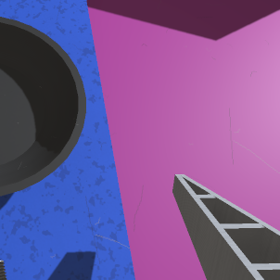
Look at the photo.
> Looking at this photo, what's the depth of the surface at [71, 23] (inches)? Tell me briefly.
The camera is 7.3 inches from the surface at [71, 23].
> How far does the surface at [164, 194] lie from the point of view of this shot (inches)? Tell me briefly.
It's roughly 6.5 inches from the lens.
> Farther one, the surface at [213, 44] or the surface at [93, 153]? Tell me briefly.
The surface at [213, 44] is the farther one.
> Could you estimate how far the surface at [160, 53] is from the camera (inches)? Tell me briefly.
Depth: 7.8 inches.
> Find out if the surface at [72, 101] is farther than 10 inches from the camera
No
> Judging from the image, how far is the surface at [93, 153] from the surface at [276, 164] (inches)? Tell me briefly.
3.1 inches
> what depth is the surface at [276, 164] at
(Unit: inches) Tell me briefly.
Close to 7.4 inches.
